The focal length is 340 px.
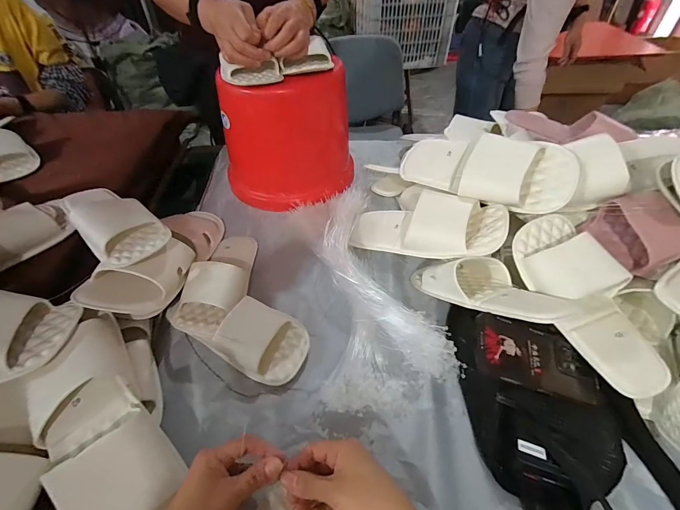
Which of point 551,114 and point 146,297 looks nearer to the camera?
point 146,297

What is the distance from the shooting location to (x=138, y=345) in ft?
1.370

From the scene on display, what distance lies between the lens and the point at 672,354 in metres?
0.467

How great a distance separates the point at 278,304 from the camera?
53.9 cm

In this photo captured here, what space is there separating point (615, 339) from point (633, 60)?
7.756 ft

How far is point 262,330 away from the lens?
45.3 cm

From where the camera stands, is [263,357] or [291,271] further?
[291,271]

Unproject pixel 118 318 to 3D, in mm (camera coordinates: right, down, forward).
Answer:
(-296, 84, 439)

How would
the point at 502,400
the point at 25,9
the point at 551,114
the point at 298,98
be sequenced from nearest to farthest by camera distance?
the point at 502,400, the point at 298,98, the point at 25,9, the point at 551,114

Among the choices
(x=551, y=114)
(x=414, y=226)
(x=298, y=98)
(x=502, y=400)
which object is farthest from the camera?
(x=551, y=114)

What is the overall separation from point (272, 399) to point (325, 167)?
435mm

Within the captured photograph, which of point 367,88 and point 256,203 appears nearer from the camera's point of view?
point 256,203

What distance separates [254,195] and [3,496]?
1.744ft

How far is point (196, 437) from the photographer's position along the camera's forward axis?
1.359 feet

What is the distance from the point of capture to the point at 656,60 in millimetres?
1992

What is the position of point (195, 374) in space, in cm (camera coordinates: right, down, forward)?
(-19.9, 16.3, 46.3)

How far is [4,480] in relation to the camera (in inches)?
12.35

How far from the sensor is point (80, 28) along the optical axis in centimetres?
152.1

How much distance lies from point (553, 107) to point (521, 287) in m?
2.119

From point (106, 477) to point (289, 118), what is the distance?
0.562m

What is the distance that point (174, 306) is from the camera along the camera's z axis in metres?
0.505

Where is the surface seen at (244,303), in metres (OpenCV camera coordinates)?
(-0.134, 0.066, 0.463)

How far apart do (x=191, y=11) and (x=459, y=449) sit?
2.546 ft
